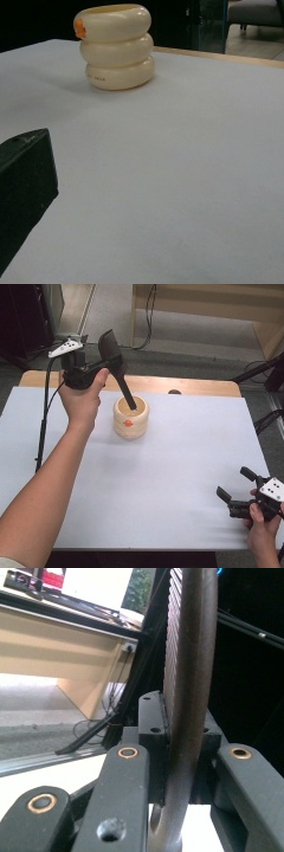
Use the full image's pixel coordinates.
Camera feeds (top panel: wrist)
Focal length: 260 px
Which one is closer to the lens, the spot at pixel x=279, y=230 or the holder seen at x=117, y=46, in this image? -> the spot at pixel x=279, y=230
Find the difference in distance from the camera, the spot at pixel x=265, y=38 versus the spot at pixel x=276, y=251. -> roughly 3.077 m
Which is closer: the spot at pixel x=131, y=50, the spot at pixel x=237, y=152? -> the spot at pixel x=237, y=152
